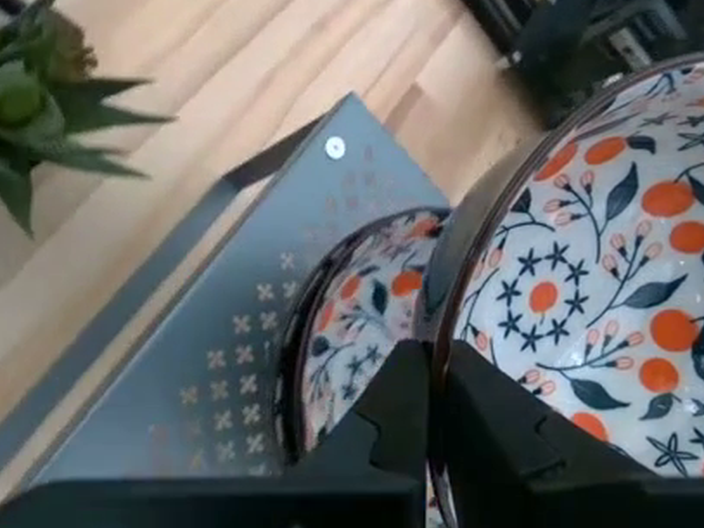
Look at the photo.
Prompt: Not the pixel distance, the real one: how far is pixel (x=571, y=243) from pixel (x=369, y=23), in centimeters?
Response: Approximately 37.5 cm.

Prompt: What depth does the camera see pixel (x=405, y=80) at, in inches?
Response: Pixel (x=405, y=80) sits about 19.1 in away.

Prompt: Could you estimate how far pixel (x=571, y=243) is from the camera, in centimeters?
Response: It's about 15.4 cm away.

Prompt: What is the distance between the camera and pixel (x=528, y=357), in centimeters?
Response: The depth is 15.7 cm.

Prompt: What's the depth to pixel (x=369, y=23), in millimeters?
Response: Roughly 470 mm.

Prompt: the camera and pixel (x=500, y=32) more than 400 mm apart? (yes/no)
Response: Yes.

